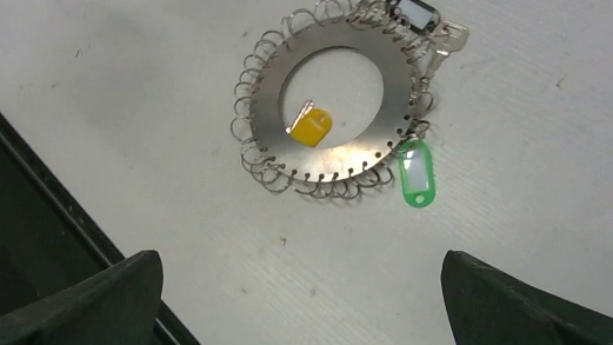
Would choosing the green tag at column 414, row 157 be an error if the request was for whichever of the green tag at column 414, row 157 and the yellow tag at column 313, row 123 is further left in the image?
Yes

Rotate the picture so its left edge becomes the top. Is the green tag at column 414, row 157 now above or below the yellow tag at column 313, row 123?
Below

